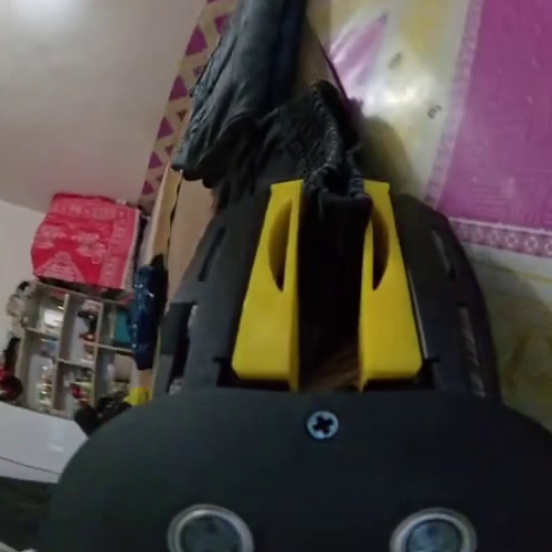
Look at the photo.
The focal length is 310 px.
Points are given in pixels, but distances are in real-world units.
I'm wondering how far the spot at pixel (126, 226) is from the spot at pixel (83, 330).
102.2 cm or so.
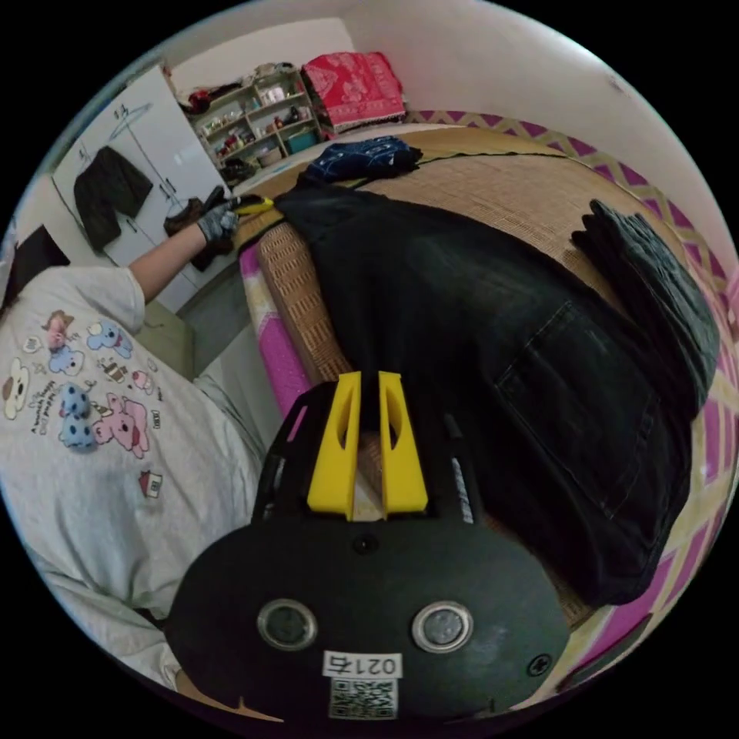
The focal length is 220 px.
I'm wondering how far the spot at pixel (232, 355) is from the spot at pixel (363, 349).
38.6 cm or so.
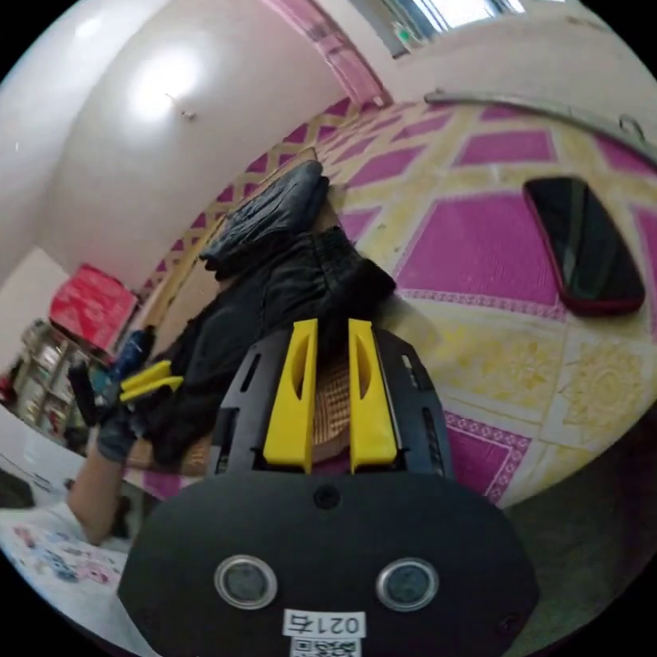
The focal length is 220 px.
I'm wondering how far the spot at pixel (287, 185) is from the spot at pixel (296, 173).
5.6 cm or so.
